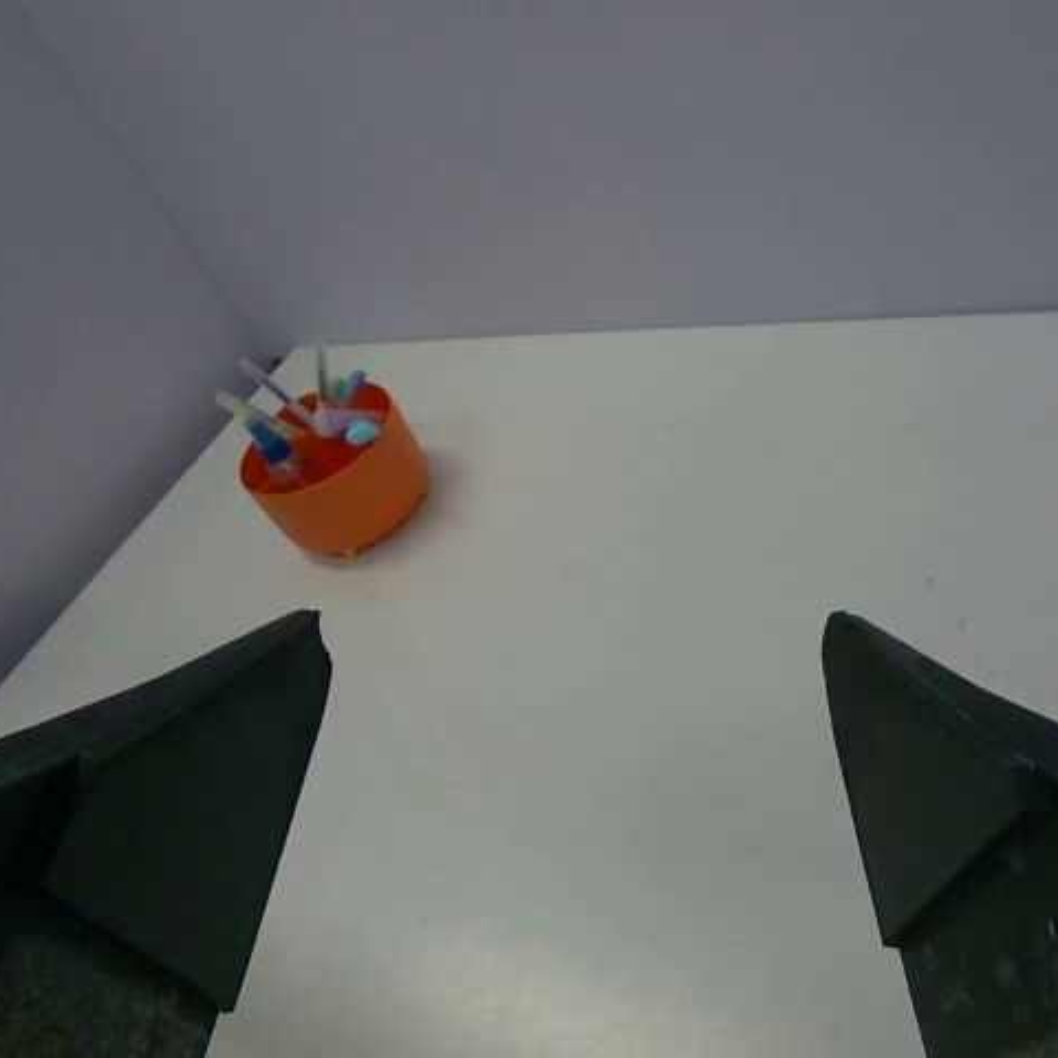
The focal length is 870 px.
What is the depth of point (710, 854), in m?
0.49
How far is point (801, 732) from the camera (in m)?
0.53
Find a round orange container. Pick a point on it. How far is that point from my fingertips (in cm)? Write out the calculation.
Where the fingertips would meet: pixel (571, 634), depth ~ 14.9 cm
Round orange container: pixel (358, 494), depth ~ 72.0 cm
Ahead = object depth - fingertip depth = 72.0 - 14.9 = 57.1 cm
Right of the fingertips ~ -20.0 cm
Down from the fingertips ~ -4.2 cm
Straight-line distance = sqrt(ahead**2 + right**2 + down**2) = sqrt(57.1**2 + (-20.0)**2 + (-4.2)**2) = 60.6 cm
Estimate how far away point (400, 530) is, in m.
0.78
